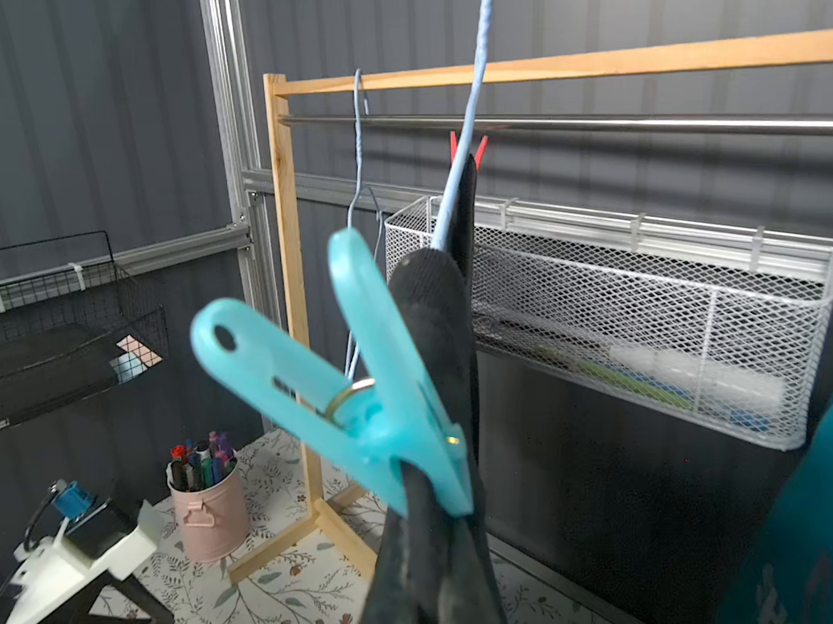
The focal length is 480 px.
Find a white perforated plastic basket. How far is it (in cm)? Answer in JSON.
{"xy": [657, 310], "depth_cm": 38.1}
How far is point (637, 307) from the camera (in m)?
0.392
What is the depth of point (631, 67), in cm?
26.9
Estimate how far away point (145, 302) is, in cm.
75.6
